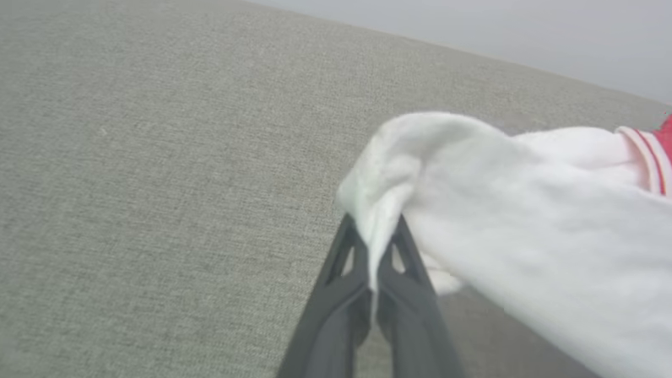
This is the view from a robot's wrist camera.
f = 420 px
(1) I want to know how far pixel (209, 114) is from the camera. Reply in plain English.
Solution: Pixel (209, 114) is at a depth of 0.260m.
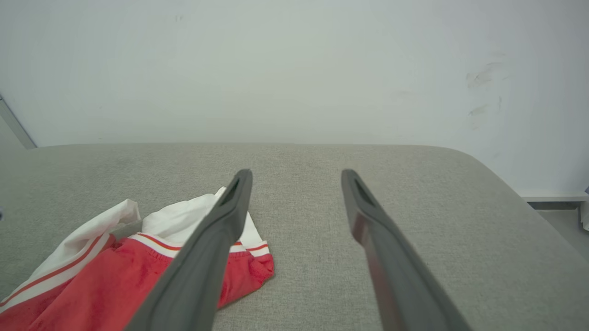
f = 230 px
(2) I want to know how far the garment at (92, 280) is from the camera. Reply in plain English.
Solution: The garment at (92, 280) is at a depth of 0.190m.
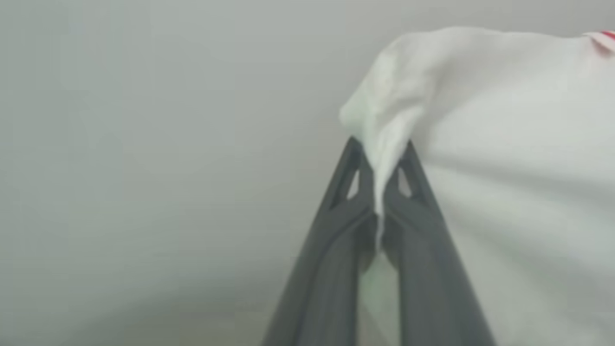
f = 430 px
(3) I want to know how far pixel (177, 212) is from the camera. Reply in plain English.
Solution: Pixel (177, 212) is at a depth of 0.583m.
